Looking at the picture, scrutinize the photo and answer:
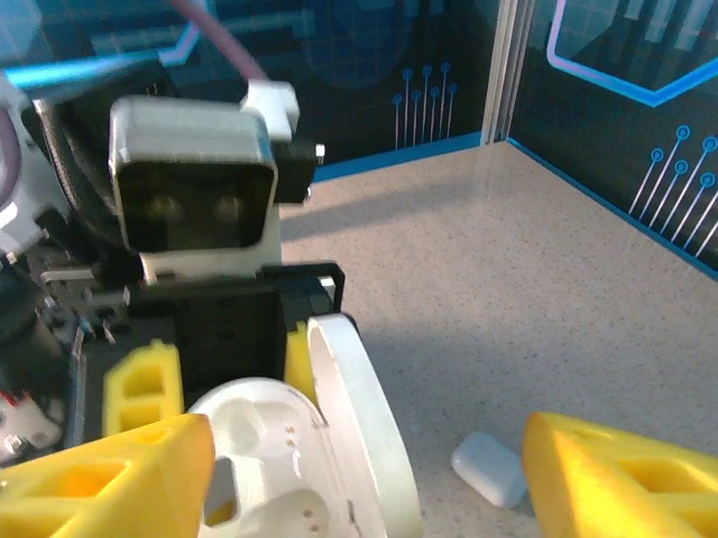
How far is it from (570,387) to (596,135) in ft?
1.443

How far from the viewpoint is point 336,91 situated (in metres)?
0.716

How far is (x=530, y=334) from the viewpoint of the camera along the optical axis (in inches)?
18.66

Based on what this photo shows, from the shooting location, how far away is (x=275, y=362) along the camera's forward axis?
0.178 m

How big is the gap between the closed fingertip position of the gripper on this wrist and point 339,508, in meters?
0.027

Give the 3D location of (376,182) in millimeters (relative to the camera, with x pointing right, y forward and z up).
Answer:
(26, 727, 151)

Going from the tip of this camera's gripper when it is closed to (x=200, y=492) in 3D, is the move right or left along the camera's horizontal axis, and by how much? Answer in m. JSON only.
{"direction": "left", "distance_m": 0.034}

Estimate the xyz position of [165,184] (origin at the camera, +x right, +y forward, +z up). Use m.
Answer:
(-0.052, 0.116, 0.024)

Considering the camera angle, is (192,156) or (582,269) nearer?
(192,156)

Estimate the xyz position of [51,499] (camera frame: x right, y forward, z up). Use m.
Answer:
(-0.043, 0.060, -0.031)

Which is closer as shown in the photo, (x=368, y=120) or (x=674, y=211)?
(x=674, y=211)

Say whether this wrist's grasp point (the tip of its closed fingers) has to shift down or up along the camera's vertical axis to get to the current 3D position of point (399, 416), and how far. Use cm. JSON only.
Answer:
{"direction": "down", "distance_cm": 9.8}

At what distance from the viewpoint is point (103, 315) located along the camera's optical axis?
15.1cm

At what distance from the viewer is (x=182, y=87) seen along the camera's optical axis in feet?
2.057

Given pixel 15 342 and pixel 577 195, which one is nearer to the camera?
pixel 15 342

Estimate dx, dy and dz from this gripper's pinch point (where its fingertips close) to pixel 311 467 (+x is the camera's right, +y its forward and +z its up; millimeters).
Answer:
(-14, 18, -15)

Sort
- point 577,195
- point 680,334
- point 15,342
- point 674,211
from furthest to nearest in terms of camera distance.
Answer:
point 577,195
point 674,211
point 680,334
point 15,342

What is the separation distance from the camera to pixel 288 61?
0.659 meters

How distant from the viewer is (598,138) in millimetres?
670

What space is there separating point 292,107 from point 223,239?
5.3cm

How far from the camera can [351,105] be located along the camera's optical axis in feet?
2.434

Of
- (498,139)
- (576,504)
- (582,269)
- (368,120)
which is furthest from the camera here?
(498,139)

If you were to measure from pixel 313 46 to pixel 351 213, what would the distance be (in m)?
0.260

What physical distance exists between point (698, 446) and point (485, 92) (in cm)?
67.2

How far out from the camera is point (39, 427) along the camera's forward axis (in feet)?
1.314

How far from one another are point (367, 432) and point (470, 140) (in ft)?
2.770

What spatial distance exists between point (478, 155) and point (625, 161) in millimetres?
236
